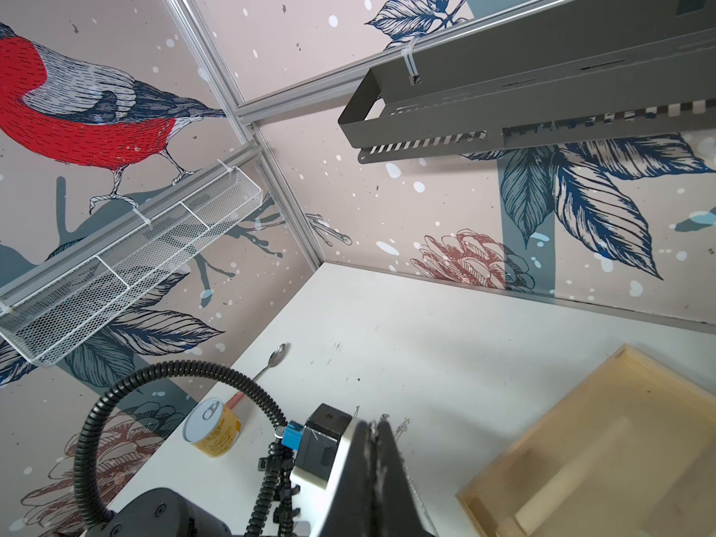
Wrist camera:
Question: Please tell me the depth of pixel (133, 262) as seen from the camera.
a: 286 mm
b: 574 mm
Answer: b

Question: I'd like the distance from the camera to pixel (220, 278).
a: 1392 mm
b: 403 mm
c: 749 mm
Answer: c

Question: Can you tell how far pixel (106, 160) is from the camera?
a: 566 mm
b: 1493 mm
c: 919 mm
d: 2424 mm
Answer: a

Question: Estimate the true distance between pixel (106, 160) and pixel (568, 356).
a: 118 mm
b: 228 mm
c: 439 mm
d: 846 mm
Answer: d

Question: I'm trying to tell which is farther from the camera, pixel (568, 356) or pixel (64, 164).
a: pixel (568, 356)
b: pixel (64, 164)
Answer: b

